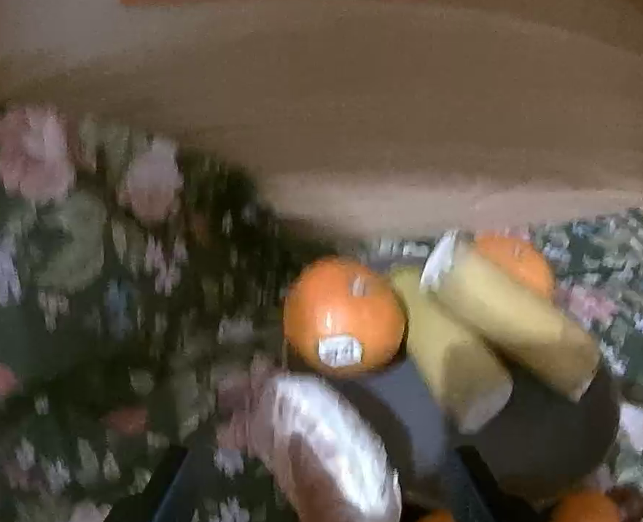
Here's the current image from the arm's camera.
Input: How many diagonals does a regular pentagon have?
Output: A regular pentagon has five diagonals.
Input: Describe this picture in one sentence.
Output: A blurry close view shows orange fruits and two yellowish, banana-like pieces on a dark round plate, with a shiny wrapped item beside it on a dark floral cloth.
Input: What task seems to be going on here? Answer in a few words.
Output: Possibly picking up or arranging food items.
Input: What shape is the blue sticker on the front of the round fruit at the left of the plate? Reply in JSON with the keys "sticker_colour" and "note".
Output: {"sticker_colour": "mostly white", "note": "The sticker is not blue; it is a small, roughly oval, mostly white label with dark markings."}
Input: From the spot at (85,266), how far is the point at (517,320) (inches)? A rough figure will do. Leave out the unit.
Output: 8
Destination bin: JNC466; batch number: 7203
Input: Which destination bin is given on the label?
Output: The destination bin is JNC466.
